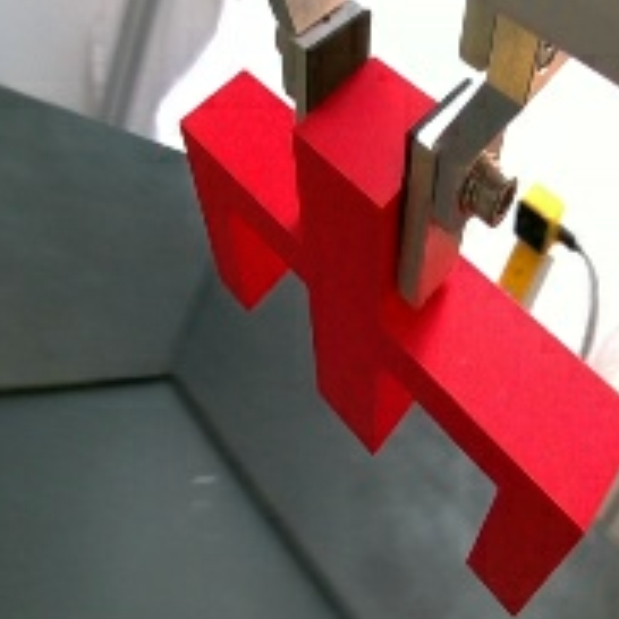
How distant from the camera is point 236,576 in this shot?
1.440ft

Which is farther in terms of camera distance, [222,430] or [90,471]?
[222,430]

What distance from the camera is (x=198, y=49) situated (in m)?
0.98

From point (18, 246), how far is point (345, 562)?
359 millimetres

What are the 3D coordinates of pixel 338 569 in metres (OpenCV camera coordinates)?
(0.026, 0.175, 0.471)

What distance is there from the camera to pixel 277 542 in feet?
1.61

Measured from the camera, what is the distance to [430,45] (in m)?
0.80

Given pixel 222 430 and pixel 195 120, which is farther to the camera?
pixel 222 430

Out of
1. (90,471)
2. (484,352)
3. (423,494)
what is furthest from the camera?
(423,494)

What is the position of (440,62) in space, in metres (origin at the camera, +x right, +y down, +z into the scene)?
(0.196, -0.275, 0.790)

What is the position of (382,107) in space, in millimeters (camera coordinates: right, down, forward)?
(19, -38, 134)

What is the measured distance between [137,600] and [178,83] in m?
0.78

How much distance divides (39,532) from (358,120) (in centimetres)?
35.7

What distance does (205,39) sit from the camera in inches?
38.37

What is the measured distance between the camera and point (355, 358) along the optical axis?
166 mm

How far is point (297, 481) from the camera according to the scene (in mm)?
517

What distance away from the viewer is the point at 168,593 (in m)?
0.39

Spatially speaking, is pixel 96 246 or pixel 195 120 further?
pixel 96 246

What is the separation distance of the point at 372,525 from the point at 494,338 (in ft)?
1.23

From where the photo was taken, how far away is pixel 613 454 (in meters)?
0.12

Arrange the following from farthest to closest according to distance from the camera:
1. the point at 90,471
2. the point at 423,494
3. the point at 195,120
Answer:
the point at 423,494, the point at 90,471, the point at 195,120

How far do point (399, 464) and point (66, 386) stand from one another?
0.32m

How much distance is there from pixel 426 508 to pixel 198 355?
11.00 inches
